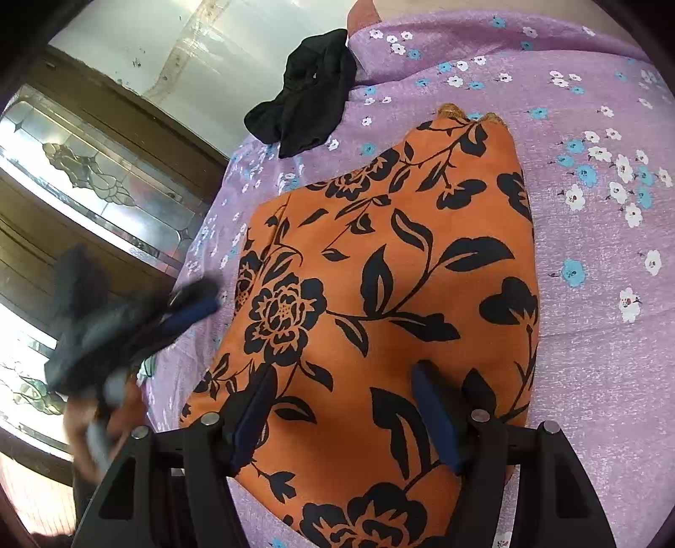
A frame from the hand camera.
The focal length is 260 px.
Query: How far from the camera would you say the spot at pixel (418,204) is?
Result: 13.8 centimeters.
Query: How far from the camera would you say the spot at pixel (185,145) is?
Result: 86.0 centimeters.
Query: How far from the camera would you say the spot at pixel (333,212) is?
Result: 19.0 centimeters.
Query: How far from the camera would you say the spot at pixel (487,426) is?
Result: 6.4 centimeters.
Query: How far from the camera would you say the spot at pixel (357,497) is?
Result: 8.7 centimeters.
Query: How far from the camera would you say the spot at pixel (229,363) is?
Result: 19.4 centimeters.
